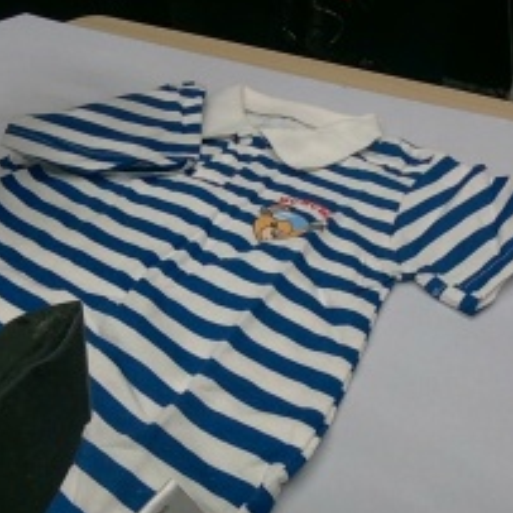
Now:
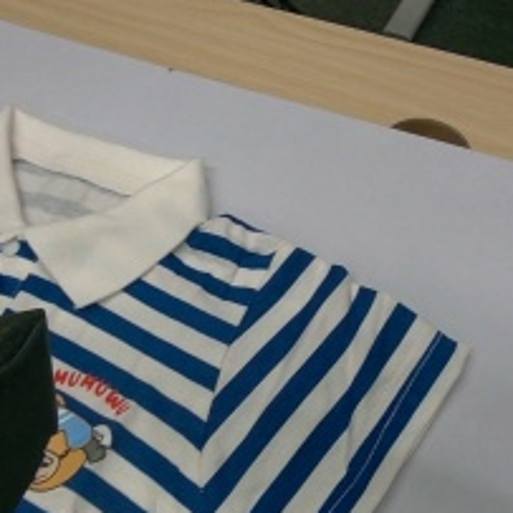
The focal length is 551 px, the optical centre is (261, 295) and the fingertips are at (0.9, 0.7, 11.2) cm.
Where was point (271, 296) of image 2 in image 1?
[433, 177]
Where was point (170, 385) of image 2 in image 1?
[364, 208]
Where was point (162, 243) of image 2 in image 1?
[354, 145]
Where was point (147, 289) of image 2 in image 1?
[343, 168]
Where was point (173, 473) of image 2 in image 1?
[372, 244]
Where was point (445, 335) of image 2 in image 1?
out of view
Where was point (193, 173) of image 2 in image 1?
[372, 117]
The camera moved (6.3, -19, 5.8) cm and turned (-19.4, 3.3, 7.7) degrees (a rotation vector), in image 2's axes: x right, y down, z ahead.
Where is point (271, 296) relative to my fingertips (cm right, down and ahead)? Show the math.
Same point in image 1: (433, 177)
Lens distortion: small
Without the rotation = (433, 177) rotated by (19.4, -3.3, -7.7) degrees = (389, -62)
Parallax in y = -62 − 296 = -358 px
Pixels from centre = -62 − 295 = -357 px
Depth = (focal length × move down − pixels from centre × move ahead) ÷ parallax = (551 × (-19) − (-357) × 5.8) ÷ (-358) = (-10469 − (-2070.6)) ÷ (-358) = -8398.4 ÷ (-358) = 23.5 cm
Right of the camera = (x − centre x) × depth ÷ focal length = (271 − 261) × 23.5 ÷ 551 = 0.4 cm
Down from the camera = (y − centre y) × depth ÷ focal length = (296 − 295) × 23.5 ÷ 551 = 0.0 cm
Offset = (right, down, depth) − fingertips = (0.4, 0.0, 23.5) − (0.9, 0.7, 11.2) = (-0.5, -0.7, 12.3) cm
Would closing now pinch that exact spot? no
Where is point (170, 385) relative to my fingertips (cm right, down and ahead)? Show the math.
Same point in image 1: (364, 208)
Lens distortion: small
Without the rotation = (364, 208) rotated by (19.4, -3.3, -7.7) degrees = (315, -13)
Parallax in y = -13 − 385 = -398 px
Pixels from centre = -13 − 295 = -308 px
Depth = (focal length × move down − pixels from centre × move ahead) ÷ parallax = (551 × (-19) − (-308) × 5.8) ÷ (-398) = (-10469 − (-1786.4)) ÷ (-398) = -8682.6 ÷ (-398) = 21.8 cm
Right of the camera = (x − centre x) × depth ÷ focal length = (170 − 261) × 21.8 ÷ 551 = -3.6 cm
Down from the camera = (y − centre y) × depth ÷ focal length = (385 − 295) × 21.8 ÷ 551 = 3.6 cm
Offset = (right, down, depth) − fingertips = (-3.6, 3.6, 21.8) − (0.9, 0.7, 11.2) = (-4.5, 2.9, 10.6) cm
Would closing now pinch that exact spot? no
